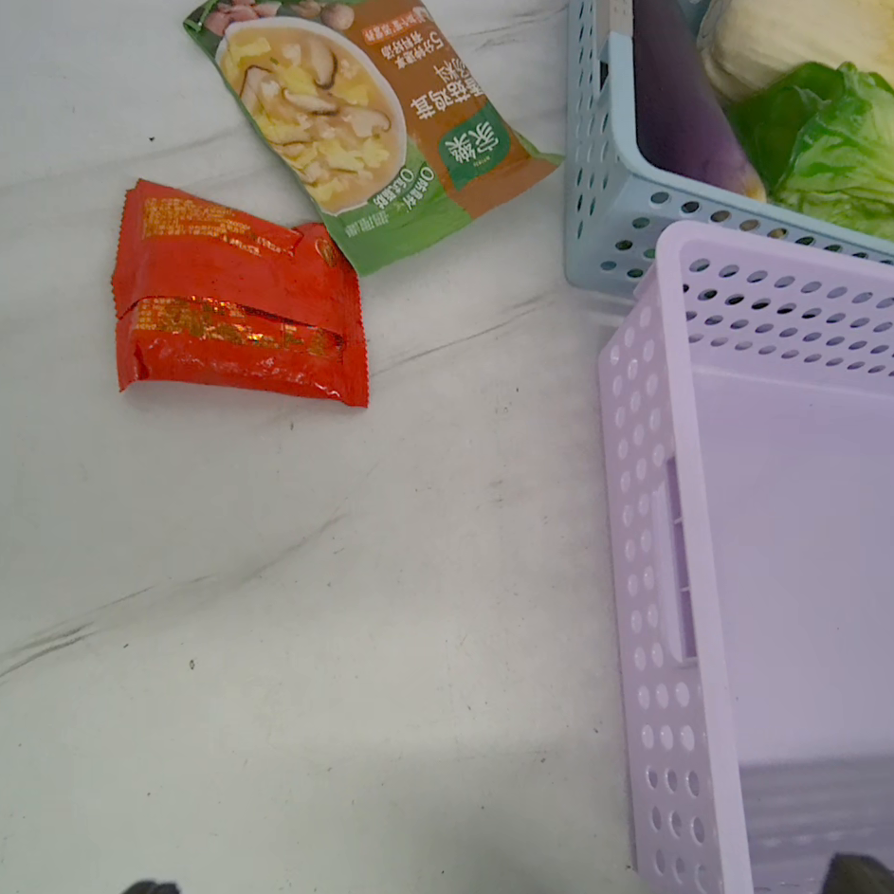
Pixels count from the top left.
### Which side of centre, left or right, is the only one the red packet @ column 236, row 295 is absent from?
right

### To push the red packet @ column 236, row 295 off the farther of the photo's left and right edges, which side of it do I poke, right or left?
left

